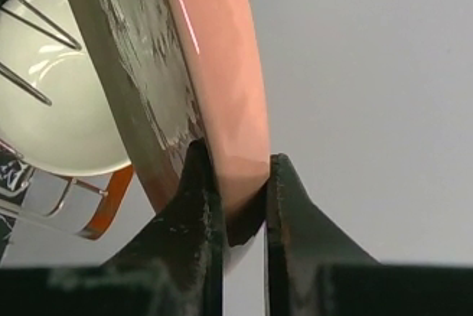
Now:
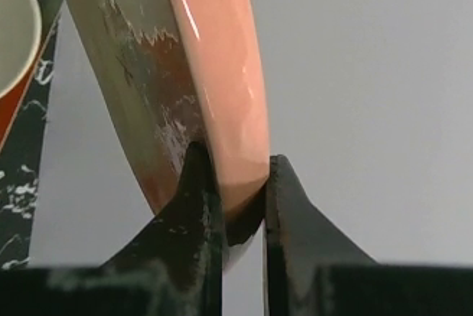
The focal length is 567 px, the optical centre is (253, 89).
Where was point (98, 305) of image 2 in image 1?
on the gripper
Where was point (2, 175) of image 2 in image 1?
out of view
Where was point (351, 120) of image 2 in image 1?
out of view
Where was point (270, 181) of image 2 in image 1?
on the gripper
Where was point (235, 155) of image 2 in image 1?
moved
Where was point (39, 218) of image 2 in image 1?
out of view
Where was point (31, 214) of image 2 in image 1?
out of view
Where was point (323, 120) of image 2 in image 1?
hidden
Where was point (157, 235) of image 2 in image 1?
on the gripper
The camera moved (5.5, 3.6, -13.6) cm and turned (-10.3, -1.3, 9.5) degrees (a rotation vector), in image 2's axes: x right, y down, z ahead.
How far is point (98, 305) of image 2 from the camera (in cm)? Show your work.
Same point in image 1: it moves with the camera, so can't triangulate
Estimated depth ~ 3.7 cm
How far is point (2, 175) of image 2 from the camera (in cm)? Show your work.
Same point in image 1: out of view, so can't triangulate
Estimated depth ~ 56.3 cm
